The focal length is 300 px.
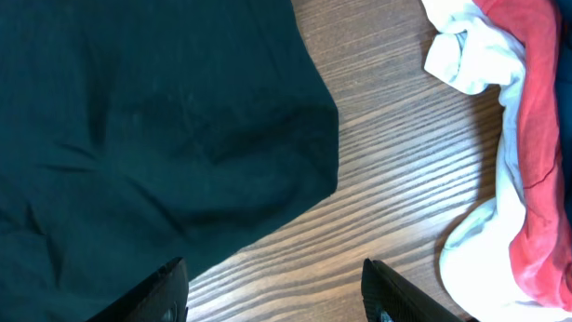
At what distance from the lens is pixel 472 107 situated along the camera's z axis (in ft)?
0.795

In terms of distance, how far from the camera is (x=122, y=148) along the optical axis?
0.223 metres

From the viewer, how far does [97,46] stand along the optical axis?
207 mm

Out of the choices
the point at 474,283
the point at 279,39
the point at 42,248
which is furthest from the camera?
the point at 474,283

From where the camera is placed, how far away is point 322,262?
267 millimetres

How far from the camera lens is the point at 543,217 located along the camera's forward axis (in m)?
0.241

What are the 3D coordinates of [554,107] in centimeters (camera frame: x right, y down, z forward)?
(19.0, -3.8, 21.4)

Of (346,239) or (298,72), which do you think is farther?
(346,239)

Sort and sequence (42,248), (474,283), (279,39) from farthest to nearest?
(474,283)
(42,248)
(279,39)

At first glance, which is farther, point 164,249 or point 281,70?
point 164,249

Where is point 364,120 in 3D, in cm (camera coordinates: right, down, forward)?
(6.2, -3.2, 23.9)

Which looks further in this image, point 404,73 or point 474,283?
point 474,283

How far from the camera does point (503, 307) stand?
0.282m

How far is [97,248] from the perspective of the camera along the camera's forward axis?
24.3 cm

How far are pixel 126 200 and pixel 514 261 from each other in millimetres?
335

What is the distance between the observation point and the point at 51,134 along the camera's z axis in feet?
0.715

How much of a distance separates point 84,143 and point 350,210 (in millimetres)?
215

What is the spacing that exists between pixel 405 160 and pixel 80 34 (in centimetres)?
25.8

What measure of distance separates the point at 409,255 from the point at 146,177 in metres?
0.234

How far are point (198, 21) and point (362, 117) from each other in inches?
5.46

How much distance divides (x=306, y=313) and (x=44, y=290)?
0.228 m

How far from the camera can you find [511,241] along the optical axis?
0.259m

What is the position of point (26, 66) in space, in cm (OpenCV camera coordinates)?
(-18.2, -6.6, 20.7)
